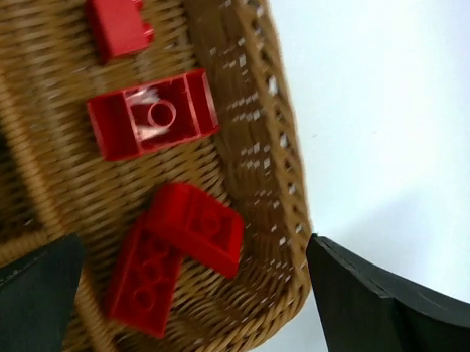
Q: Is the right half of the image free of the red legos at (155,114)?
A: Yes.
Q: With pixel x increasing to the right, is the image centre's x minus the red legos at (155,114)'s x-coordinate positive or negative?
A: Positive.
